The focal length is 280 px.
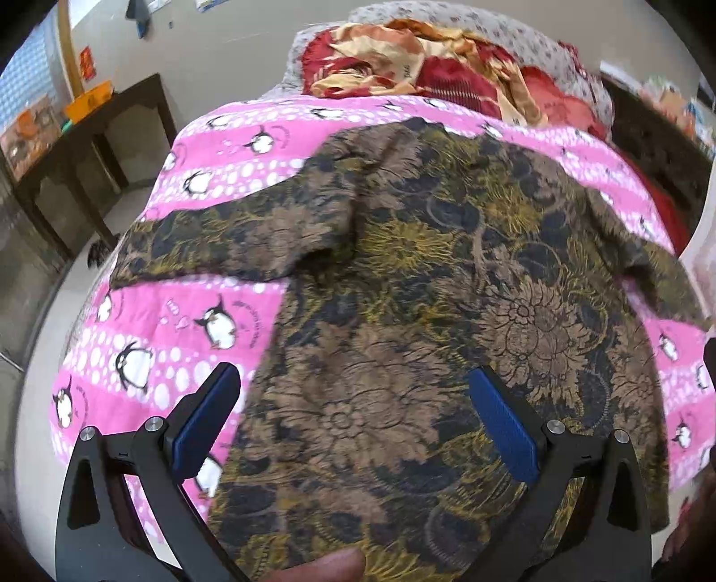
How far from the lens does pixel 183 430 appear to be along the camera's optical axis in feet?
0.207

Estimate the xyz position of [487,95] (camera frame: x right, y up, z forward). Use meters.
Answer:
(0.388, 0.575, 0.578)

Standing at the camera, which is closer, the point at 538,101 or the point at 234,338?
the point at 234,338

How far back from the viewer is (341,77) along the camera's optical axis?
1.507ft

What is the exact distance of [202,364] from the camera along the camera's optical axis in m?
0.218

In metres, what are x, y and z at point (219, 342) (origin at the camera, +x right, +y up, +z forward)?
(-0.124, -0.046, 0.230)

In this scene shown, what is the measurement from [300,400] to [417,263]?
16.4 centimetres

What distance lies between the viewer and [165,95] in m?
1.018

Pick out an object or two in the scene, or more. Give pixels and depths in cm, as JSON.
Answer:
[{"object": "brown floral garment", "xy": [403, 291], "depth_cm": 24.1}, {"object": "bed", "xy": [215, 179], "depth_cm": 33.6}]

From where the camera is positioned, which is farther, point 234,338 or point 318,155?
point 318,155

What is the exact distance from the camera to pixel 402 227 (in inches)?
11.39

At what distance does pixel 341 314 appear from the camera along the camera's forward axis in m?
0.234

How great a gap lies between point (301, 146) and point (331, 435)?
1.129ft

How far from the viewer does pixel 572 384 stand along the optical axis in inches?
7.23

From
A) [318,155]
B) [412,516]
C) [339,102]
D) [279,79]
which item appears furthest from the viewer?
[279,79]

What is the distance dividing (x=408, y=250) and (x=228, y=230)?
0.669 feet

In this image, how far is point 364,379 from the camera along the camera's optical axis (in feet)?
0.679

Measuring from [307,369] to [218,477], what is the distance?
12.2 cm
